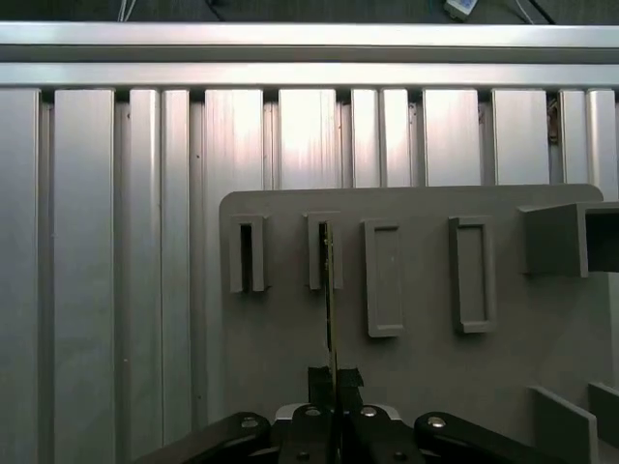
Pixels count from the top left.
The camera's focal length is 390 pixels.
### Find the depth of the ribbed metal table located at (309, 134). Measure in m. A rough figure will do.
That's 0.21 metres.

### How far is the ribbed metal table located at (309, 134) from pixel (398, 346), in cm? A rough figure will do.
About 12 centimetres apart.

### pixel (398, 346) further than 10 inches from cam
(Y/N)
N

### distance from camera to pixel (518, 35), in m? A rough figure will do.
Looks like 0.21 metres.

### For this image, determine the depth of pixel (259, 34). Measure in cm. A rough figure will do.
About 21 centimetres.

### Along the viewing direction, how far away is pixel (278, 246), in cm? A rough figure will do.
Looks like 20 centimetres.

